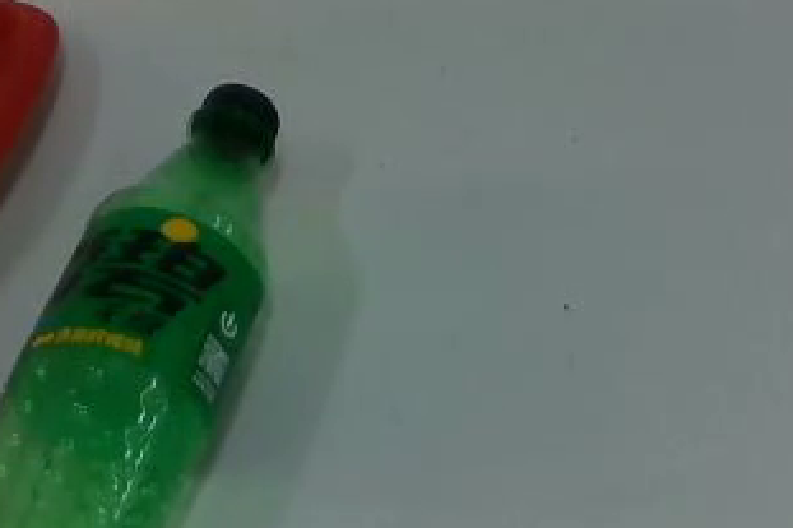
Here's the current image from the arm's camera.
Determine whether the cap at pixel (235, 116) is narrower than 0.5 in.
no
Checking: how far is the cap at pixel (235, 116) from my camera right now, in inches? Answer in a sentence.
Judging by eye, the cap at pixel (235, 116) is 21.4 in from the camera.
